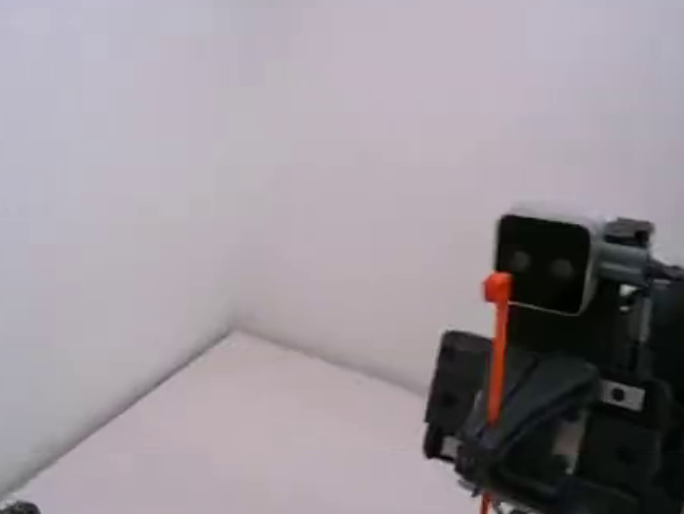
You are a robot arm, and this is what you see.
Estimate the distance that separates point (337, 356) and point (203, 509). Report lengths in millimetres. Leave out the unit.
437
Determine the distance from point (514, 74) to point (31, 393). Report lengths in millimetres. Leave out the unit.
724
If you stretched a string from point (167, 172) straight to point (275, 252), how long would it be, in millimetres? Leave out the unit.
293
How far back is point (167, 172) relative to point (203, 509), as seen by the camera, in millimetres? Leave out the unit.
131
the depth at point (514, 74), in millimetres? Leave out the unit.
893
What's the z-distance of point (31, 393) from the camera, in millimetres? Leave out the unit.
668
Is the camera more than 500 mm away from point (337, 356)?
yes
